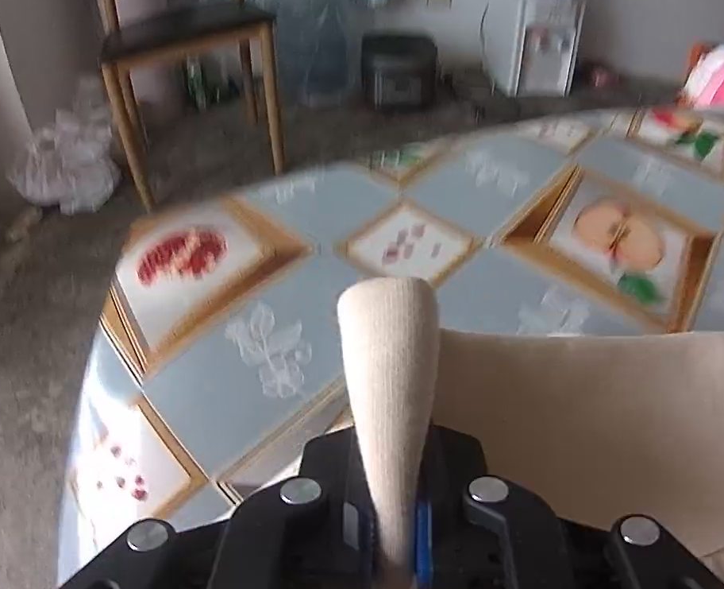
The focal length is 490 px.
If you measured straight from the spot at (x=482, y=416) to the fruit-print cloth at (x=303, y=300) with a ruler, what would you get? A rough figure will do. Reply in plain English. roughly 158 millimeters
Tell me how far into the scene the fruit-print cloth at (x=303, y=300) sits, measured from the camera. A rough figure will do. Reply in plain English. That's 274 millimeters.
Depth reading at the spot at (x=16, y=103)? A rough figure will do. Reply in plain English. Somewhere near 1000 millimeters.
